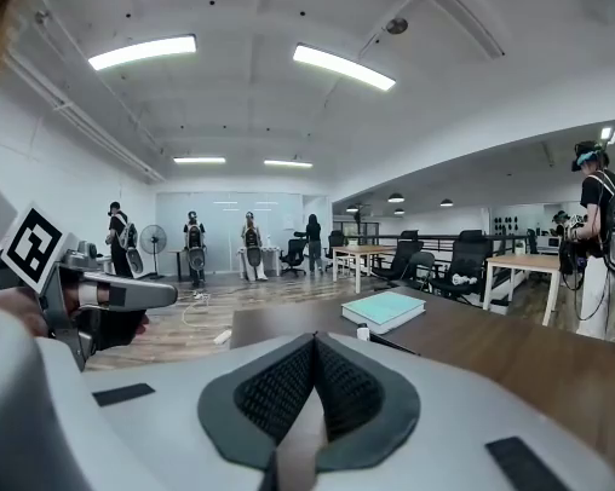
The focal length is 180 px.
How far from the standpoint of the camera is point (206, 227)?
474.7cm

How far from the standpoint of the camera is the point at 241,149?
4.749 m

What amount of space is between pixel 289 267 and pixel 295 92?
4.230 metres

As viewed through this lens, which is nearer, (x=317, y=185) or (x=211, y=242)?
(x=211, y=242)

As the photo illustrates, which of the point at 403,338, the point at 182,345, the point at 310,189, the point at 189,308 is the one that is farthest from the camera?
the point at 310,189

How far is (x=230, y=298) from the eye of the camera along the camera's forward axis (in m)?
2.996

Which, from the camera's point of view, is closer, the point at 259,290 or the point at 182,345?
the point at 182,345

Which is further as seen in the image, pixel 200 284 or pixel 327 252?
pixel 327 252

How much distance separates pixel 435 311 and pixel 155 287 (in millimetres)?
770

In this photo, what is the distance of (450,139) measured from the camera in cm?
201.3

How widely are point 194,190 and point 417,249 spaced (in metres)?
5.574

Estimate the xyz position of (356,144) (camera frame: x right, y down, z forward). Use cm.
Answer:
(128.9, -268.7, 436.5)

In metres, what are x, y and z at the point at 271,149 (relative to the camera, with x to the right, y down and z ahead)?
(-1.063, -2.821, 4.940)

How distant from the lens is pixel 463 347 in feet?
1.090

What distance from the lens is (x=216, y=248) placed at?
190.92 inches

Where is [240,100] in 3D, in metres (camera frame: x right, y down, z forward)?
(-1.374, -2.896, 2.980)

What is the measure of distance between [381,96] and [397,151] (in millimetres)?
1153

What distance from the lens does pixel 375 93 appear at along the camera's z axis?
8.903 feet

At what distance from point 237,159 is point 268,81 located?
2.764 metres

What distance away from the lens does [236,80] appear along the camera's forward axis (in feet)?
7.912

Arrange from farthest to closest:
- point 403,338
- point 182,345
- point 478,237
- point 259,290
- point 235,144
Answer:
point 235,144 > point 259,290 > point 478,237 > point 182,345 > point 403,338

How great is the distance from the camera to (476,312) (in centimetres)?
49.1

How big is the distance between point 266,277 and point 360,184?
3.298 m
